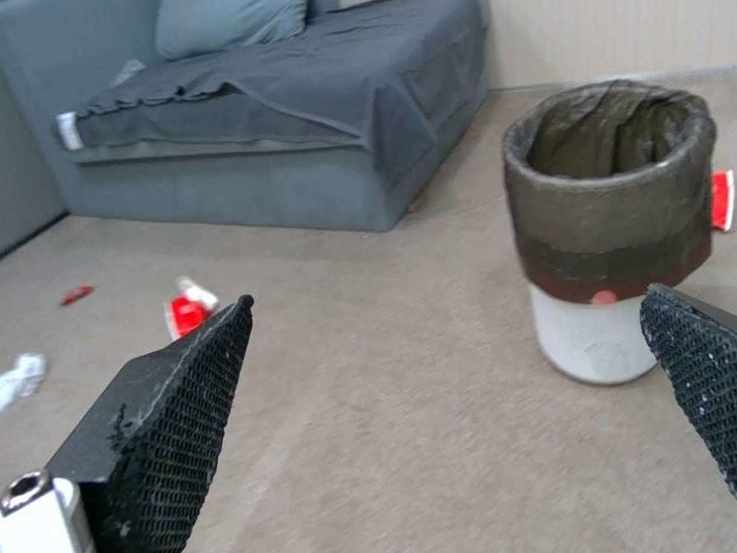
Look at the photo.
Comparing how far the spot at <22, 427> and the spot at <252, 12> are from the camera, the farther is the spot at <252, 12>.
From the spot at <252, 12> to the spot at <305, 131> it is 27 inches.
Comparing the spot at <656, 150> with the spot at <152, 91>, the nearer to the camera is the spot at <656, 150>.
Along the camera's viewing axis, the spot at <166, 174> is 61 inches out.
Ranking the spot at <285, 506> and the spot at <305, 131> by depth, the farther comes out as the spot at <305, 131>.
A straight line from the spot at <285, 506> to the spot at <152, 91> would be 44 inches long.
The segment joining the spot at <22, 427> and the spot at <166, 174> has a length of 27 inches.
